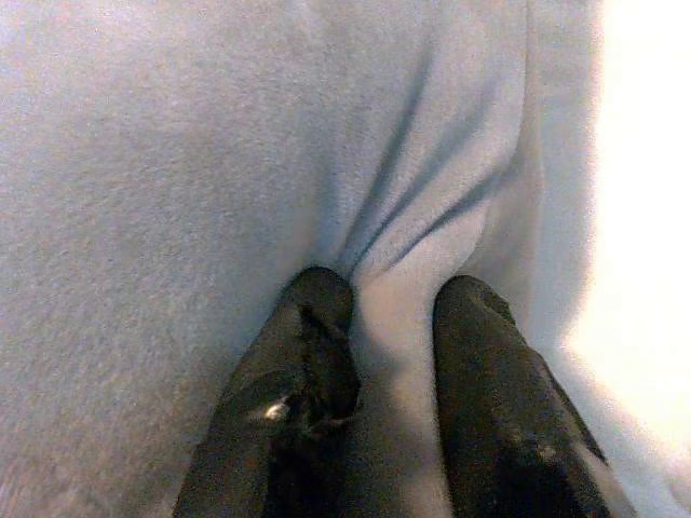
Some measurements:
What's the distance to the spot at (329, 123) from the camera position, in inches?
About 3.4 in.

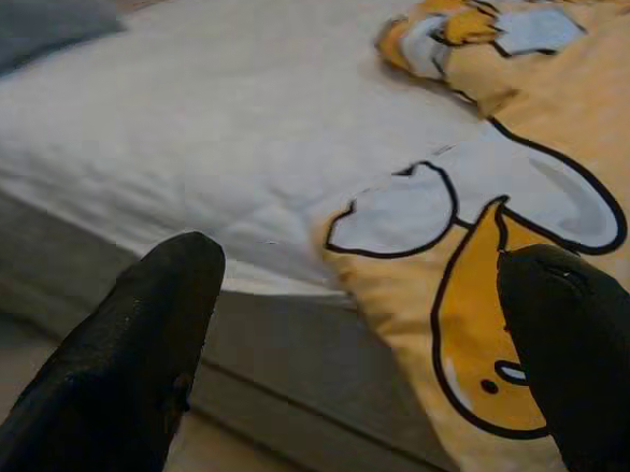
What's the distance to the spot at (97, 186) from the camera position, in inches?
About 20.4 in.

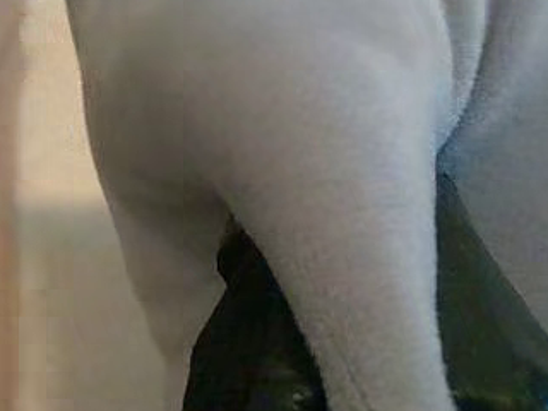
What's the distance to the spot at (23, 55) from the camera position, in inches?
About 22.3 in.

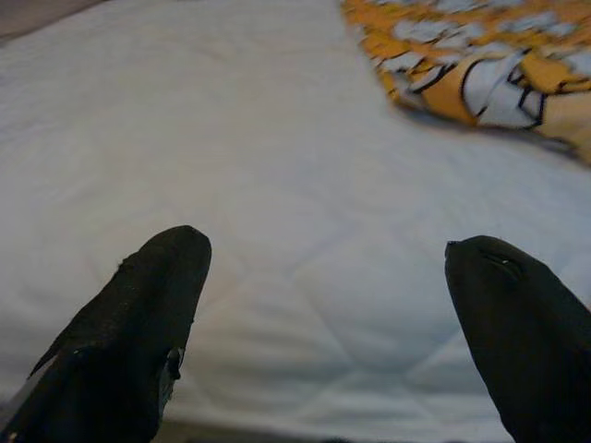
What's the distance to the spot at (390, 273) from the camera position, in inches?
About 12.2 in.

